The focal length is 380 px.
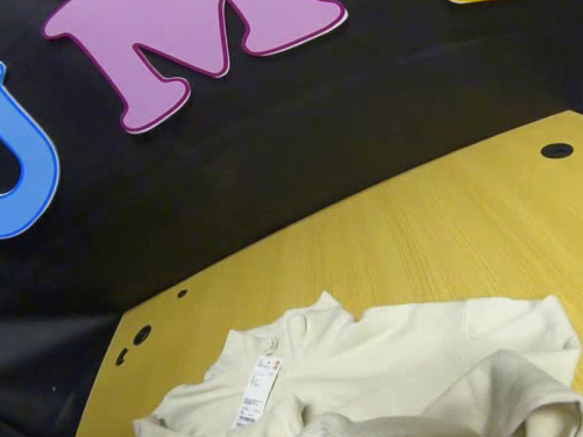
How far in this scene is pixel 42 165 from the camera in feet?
1.46

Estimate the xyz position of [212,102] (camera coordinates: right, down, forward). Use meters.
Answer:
(-0.102, -0.171, 0.452)

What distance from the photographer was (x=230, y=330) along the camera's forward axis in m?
0.50

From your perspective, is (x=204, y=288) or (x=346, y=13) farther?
(x=204, y=288)

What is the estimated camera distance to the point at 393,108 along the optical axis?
49.9 cm

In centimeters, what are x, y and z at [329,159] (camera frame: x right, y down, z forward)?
(5.5, -10.0, 54.8)

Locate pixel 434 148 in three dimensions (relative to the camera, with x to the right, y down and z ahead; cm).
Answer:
(22.5, -13.6, 56.3)

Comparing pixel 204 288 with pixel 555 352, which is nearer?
pixel 555 352

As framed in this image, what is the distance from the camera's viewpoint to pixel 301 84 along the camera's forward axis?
45.4cm

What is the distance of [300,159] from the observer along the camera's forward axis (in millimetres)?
540

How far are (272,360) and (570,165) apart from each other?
519mm

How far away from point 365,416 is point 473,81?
0.52 m

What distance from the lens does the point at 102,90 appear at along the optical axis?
406 millimetres

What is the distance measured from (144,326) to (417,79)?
27.58 inches

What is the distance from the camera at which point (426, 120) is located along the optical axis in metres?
0.52

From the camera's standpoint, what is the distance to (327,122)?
1.646 feet

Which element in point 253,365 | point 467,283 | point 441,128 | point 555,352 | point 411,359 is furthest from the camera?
point 441,128

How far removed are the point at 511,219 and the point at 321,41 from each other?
0.34 meters

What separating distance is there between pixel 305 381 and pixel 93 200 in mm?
421

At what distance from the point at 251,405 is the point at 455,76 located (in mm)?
562

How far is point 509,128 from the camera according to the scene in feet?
1.82

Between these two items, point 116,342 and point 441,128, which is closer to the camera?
point 441,128

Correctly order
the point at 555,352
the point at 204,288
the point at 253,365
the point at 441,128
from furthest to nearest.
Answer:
the point at 204,288 → the point at 441,128 → the point at 253,365 → the point at 555,352
